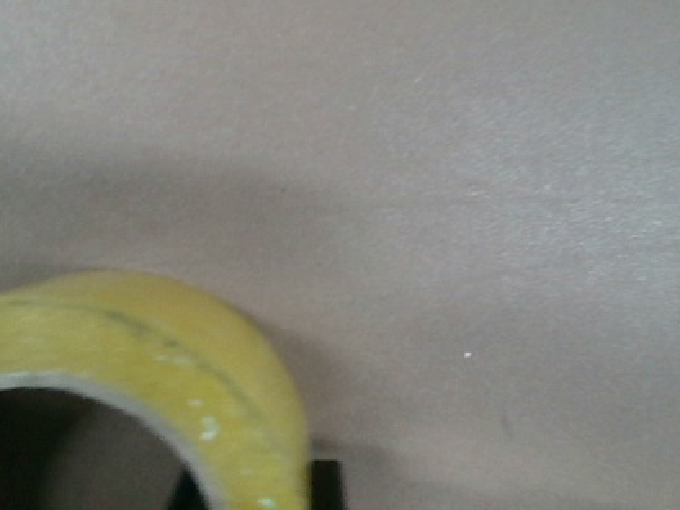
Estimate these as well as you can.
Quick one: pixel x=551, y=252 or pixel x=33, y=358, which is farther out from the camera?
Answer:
Pixel x=551, y=252 is further.
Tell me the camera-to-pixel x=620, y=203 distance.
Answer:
Somewhere near 16.2 cm.
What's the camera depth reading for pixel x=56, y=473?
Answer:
The camera is 16.0 cm from pixel x=56, y=473.
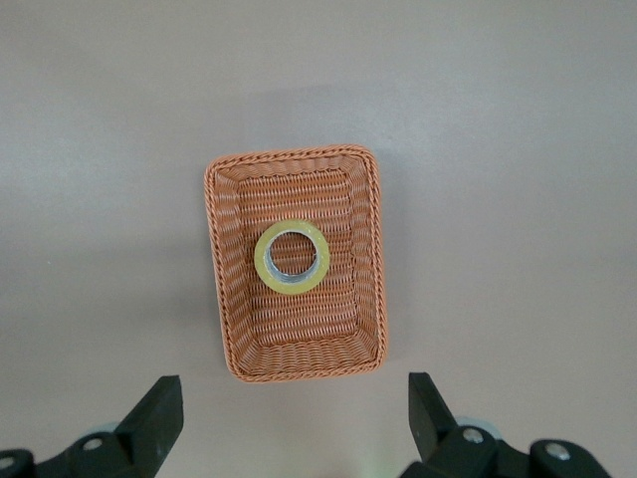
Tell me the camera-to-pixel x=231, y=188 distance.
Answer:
Somewhere near 58.3 cm.
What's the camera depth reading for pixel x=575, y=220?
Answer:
The camera is 60.8 cm from pixel x=575, y=220.
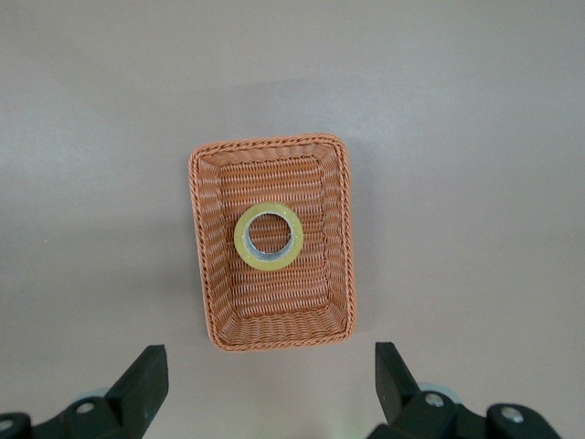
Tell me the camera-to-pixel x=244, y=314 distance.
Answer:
Somewhere near 64.0 cm.
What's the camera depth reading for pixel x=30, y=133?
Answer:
The camera is 58.9 cm from pixel x=30, y=133.
